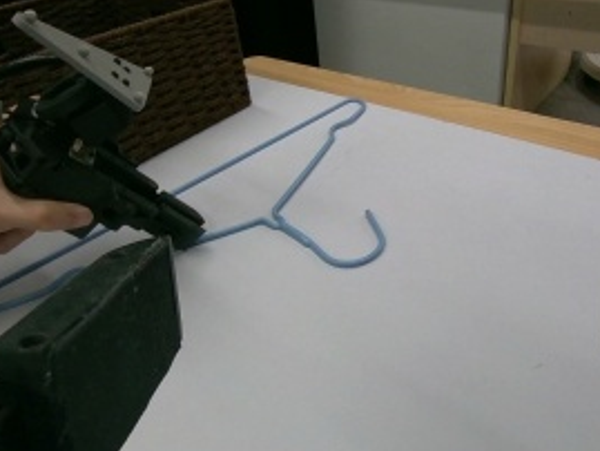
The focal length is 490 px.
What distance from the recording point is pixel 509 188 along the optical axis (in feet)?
1.217

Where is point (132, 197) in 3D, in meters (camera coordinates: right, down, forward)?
(-0.110, -0.019, 0.336)

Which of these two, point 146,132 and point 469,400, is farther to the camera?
point 146,132

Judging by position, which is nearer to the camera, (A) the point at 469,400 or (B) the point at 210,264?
(A) the point at 469,400

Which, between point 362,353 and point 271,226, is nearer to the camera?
point 362,353

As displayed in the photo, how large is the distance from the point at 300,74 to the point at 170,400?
500 millimetres

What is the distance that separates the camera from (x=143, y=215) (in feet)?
1.121

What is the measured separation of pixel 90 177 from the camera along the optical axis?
31.3 cm

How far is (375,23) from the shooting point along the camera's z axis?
5.258 feet

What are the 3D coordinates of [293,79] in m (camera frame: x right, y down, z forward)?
(-0.008, -0.197, 0.657)

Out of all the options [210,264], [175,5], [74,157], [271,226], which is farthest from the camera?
[175,5]

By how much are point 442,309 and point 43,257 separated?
30.7 centimetres

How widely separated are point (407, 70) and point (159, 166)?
4.375 feet

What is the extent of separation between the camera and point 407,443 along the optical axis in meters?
0.230

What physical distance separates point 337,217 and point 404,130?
14.7 cm

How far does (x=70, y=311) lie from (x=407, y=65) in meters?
1.696

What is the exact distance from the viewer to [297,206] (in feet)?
1.308

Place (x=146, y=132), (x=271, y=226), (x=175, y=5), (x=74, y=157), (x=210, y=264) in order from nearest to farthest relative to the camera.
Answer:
(x=74, y=157) → (x=210, y=264) → (x=271, y=226) → (x=146, y=132) → (x=175, y=5)

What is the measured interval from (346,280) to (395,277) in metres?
0.033

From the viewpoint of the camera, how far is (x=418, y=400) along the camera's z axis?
0.246 m

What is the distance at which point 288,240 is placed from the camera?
0.368 meters

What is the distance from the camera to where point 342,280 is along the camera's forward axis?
32.4 centimetres

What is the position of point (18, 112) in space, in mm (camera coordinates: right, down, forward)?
(-162, -65, 298)
